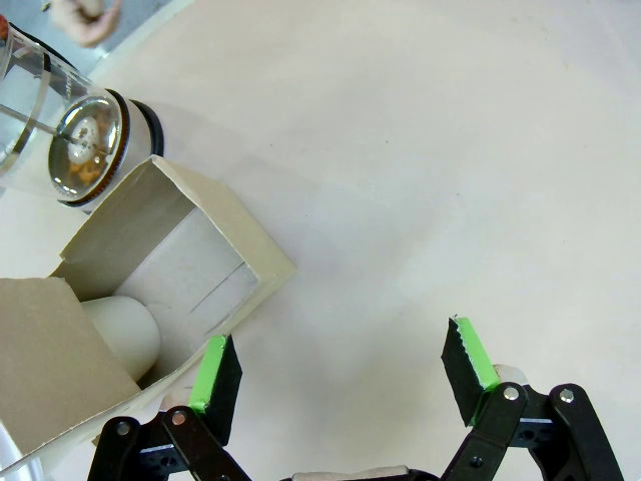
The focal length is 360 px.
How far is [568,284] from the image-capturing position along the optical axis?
0.218 meters

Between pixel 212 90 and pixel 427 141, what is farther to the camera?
pixel 212 90

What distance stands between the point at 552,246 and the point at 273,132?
21.6 centimetres

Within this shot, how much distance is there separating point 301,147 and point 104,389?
0.644 ft

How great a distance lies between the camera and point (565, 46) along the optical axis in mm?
225

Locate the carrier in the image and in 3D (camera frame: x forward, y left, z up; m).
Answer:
[171,252], at (0.258, 0.112, -0.005)

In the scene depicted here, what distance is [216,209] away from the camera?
184mm

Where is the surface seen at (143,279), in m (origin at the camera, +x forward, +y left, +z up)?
(0.261, 0.138, -0.026)

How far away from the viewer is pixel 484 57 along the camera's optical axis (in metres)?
0.235

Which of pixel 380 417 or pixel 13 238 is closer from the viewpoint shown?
pixel 380 417

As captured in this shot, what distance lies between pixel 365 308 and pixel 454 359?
113mm

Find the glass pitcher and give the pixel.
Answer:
(85, 151)

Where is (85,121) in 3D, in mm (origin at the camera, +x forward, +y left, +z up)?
(186, 147, 78)

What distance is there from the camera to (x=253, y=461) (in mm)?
241

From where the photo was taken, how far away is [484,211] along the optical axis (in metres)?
0.230

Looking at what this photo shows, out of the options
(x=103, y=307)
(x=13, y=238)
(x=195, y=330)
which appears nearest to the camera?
(x=103, y=307)

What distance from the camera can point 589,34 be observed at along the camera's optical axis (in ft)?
0.725

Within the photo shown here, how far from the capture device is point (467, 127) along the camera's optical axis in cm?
23.4

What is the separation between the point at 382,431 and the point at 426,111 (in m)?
0.228
